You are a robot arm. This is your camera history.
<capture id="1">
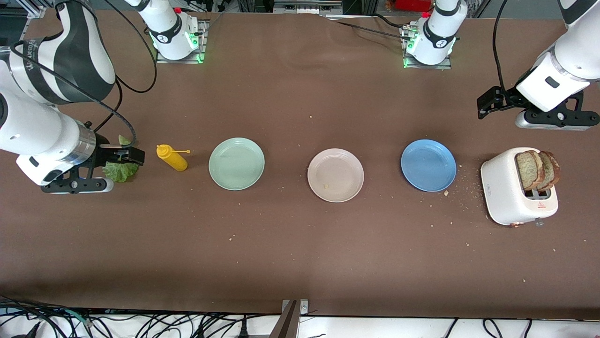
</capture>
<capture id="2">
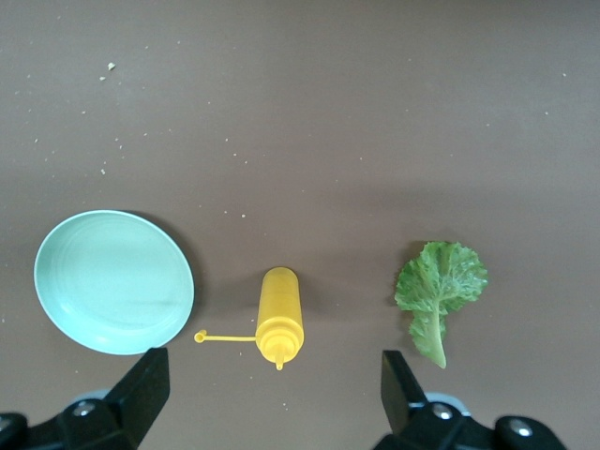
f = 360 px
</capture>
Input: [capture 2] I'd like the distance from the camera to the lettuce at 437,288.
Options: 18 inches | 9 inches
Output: 18 inches
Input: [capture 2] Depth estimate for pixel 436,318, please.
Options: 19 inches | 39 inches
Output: 19 inches
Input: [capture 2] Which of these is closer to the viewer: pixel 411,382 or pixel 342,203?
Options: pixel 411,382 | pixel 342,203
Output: pixel 411,382
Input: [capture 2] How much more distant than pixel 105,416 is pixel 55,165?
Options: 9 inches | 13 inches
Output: 13 inches
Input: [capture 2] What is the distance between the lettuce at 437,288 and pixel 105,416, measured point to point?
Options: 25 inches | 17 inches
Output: 17 inches
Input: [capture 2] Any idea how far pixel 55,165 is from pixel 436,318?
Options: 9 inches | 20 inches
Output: 20 inches
